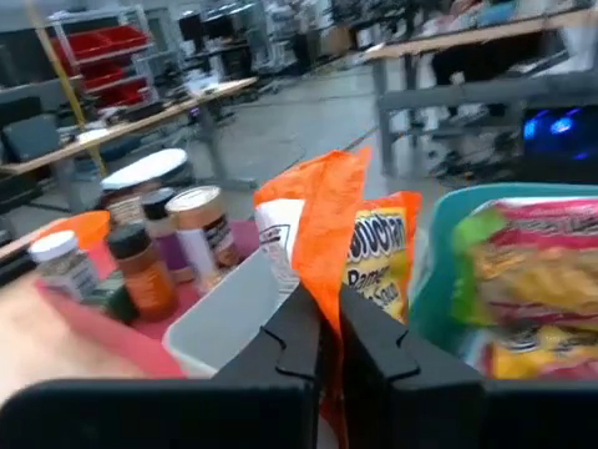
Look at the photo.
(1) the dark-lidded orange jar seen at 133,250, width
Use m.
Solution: 0.042 m
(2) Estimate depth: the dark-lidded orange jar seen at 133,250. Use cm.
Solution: 40.8 cm
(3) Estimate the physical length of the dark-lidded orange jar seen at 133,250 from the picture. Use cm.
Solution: 11.1 cm
